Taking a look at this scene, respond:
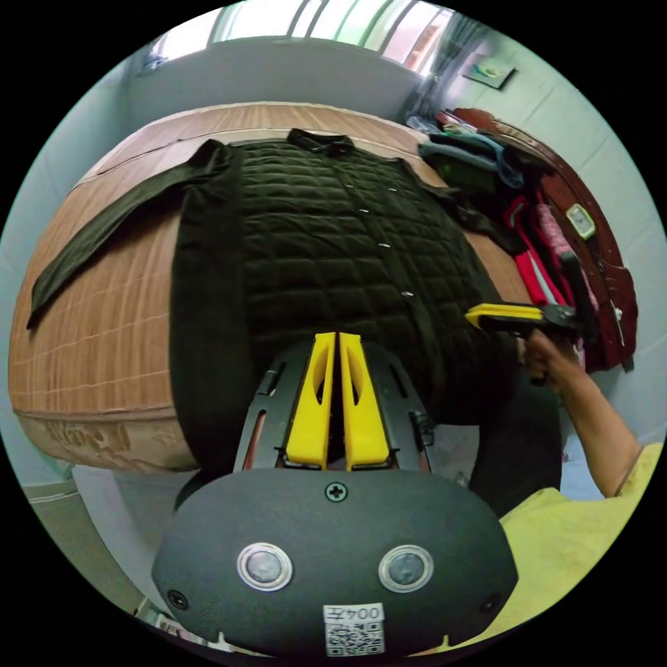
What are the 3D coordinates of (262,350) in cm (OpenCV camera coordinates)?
(-7.6, 1.2, 19.6)

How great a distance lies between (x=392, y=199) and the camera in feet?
1.241

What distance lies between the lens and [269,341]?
202 mm

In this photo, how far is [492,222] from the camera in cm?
52.5

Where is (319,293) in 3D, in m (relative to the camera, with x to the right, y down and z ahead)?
(-0.019, -0.056, 0.239)

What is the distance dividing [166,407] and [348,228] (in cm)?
35.9

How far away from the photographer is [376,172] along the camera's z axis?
418mm

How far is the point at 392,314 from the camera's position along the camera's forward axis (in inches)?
10.17

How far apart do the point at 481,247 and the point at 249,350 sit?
0.661m

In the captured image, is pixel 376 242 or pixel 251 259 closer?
pixel 251 259

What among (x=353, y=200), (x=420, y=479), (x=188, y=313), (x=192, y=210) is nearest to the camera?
(x=420, y=479)

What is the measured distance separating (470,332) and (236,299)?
1.184 ft

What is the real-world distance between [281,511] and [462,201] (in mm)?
829

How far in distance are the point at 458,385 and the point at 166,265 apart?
474mm

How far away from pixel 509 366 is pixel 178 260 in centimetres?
62.6

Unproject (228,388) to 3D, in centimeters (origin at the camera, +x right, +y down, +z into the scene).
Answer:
(-10.5, 4.9, 17.3)

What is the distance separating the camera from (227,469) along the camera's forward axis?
16.0 cm

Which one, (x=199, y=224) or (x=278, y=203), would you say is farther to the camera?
(x=278, y=203)

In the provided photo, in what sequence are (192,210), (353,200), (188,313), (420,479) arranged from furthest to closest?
1. (353,200)
2. (192,210)
3. (188,313)
4. (420,479)

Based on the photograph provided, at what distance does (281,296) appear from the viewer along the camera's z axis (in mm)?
223

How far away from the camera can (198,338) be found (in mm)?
178

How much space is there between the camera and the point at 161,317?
18.5 cm

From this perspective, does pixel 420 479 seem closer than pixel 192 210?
Yes
